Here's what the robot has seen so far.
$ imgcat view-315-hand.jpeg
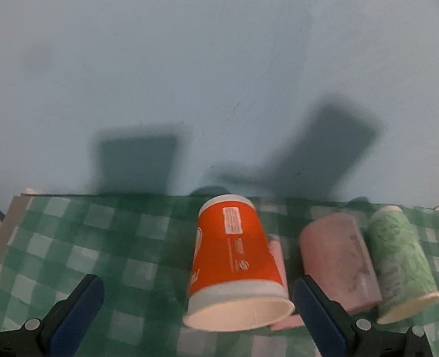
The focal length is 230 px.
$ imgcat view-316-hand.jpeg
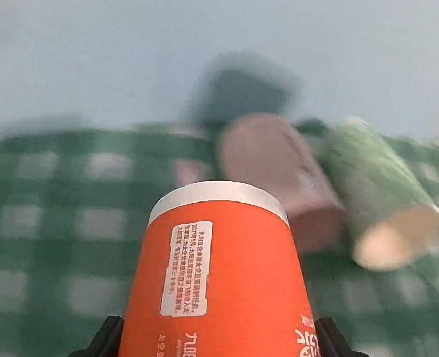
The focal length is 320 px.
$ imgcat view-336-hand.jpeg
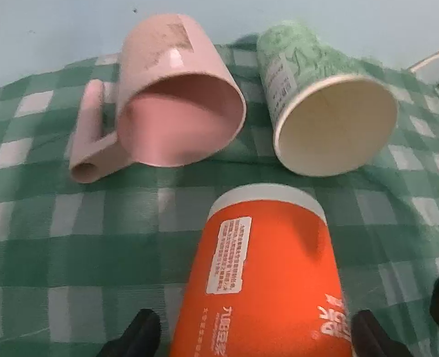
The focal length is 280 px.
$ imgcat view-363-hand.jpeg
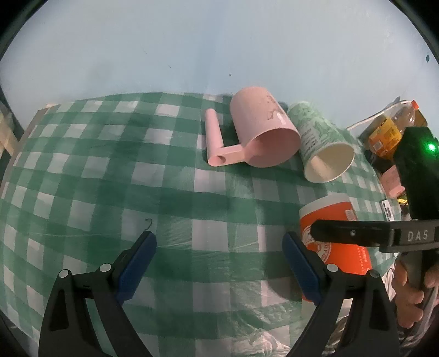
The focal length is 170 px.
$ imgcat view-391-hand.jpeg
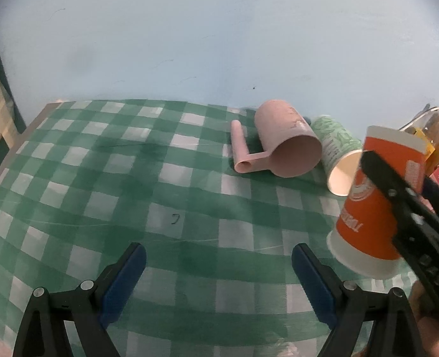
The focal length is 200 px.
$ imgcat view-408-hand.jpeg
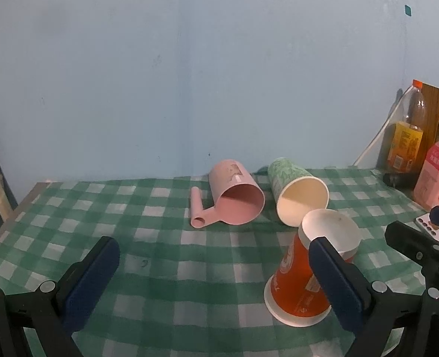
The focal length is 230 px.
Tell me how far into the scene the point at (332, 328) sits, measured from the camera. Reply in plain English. The camera is 19.1 centimetres from the point at (332, 328).
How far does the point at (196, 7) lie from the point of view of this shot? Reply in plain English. Roughly 31.5 centimetres.
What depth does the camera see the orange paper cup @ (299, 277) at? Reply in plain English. That's 18.3 centimetres.
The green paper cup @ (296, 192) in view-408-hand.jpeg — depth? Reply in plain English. Estimated at 38.3 centimetres.
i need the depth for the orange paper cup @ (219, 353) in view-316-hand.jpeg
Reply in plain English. I'd say 6.8 centimetres.
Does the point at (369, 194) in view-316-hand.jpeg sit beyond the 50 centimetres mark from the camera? no
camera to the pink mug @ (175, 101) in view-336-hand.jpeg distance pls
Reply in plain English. I'd say 18.3 centimetres.
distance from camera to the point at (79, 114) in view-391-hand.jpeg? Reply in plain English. Its depth is about 25.2 centimetres.
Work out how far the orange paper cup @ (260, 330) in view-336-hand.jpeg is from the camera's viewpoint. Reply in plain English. That's 7.1 centimetres.
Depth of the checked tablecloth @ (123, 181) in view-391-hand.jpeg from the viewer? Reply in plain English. About 19.5 centimetres from the camera.
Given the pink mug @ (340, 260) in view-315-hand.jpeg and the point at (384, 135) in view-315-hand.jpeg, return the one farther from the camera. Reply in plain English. The point at (384, 135) in view-315-hand.jpeg is further away.
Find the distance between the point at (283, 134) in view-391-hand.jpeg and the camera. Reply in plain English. Approximately 21.0 centimetres.
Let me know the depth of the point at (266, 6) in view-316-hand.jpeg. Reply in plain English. 24.0 centimetres or so.
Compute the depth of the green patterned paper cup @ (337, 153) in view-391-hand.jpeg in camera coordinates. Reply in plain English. Estimated at 22.6 centimetres.
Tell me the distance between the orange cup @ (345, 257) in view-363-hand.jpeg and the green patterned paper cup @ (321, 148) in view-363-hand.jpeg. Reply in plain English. My estimate is 13.3 centimetres.
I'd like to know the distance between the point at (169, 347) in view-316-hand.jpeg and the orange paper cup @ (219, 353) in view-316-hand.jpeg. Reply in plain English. Approximately 1.3 centimetres.
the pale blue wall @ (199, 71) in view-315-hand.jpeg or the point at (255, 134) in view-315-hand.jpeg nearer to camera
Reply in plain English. Looks like the pale blue wall @ (199, 71) in view-315-hand.jpeg.
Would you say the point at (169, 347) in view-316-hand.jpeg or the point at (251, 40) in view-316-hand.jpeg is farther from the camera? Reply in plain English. That would be the point at (251, 40) in view-316-hand.jpeg.
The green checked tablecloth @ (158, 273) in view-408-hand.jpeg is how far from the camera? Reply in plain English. Depth: 25.8 centimetres.
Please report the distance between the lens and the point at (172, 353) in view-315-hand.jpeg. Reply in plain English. 15.8 centimetres.
